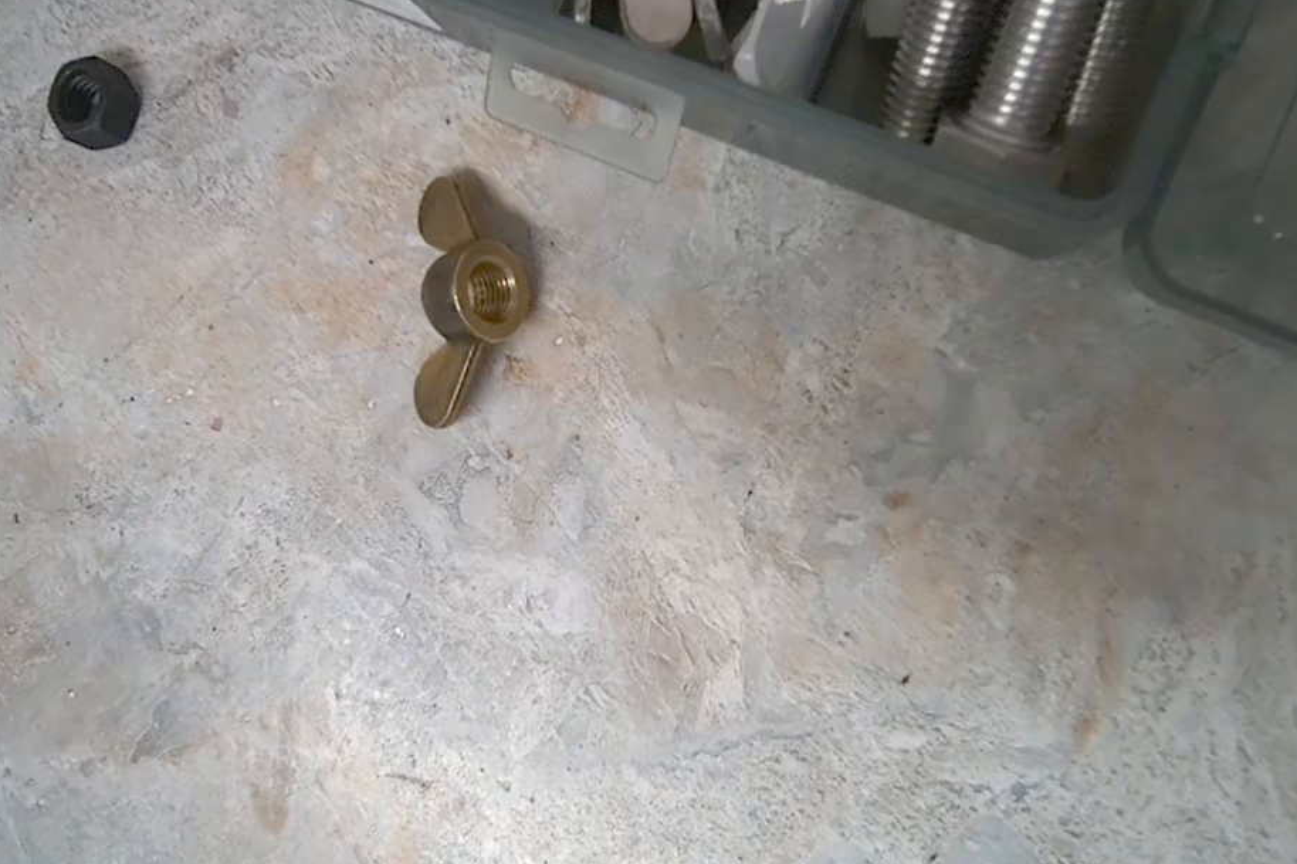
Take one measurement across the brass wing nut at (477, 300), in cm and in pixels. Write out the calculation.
Actual size ≈ 2.6 cm
Edges: (422, 300), (534, 302)
Size in the image = √((534 − 422)² + (302 − 300)²) = 112 px
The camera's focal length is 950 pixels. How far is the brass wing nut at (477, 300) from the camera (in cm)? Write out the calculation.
Distance = focal length × actual size / size in the image = 950 × 2.6 / 112 = 22.1 cm
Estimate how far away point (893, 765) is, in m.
0.207
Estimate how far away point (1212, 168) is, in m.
0.196
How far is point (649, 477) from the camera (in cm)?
22.7
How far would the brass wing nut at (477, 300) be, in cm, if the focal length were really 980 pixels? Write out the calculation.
Distance = focal length × actual size / size in the image = 980 × 2.6 / 112 = 22.8 cm
